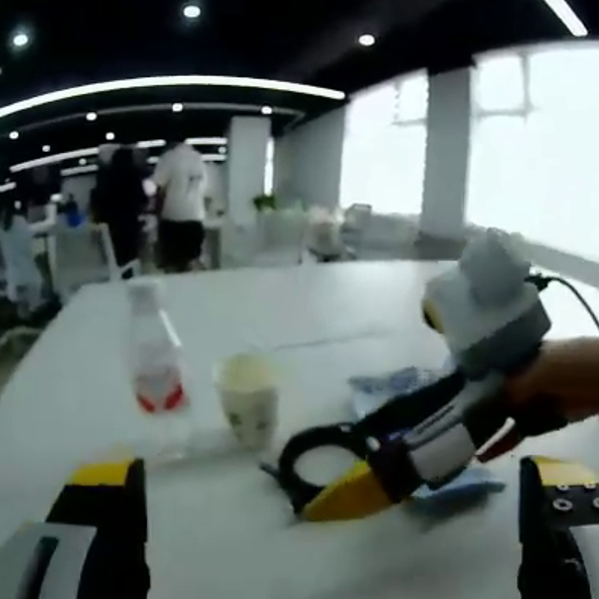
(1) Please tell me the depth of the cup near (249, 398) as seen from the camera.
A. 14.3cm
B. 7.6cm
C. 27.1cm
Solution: C. 27.1cm
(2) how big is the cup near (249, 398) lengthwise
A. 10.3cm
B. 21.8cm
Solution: A. 10.3cm
